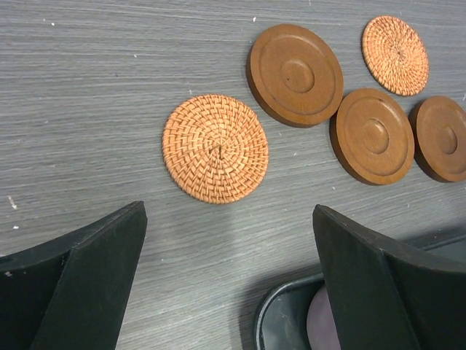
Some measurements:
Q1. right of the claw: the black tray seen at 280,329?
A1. Yep.

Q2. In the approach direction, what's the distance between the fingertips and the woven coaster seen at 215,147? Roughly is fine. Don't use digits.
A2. Ten centimetres.

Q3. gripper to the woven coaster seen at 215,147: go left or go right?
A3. Left.

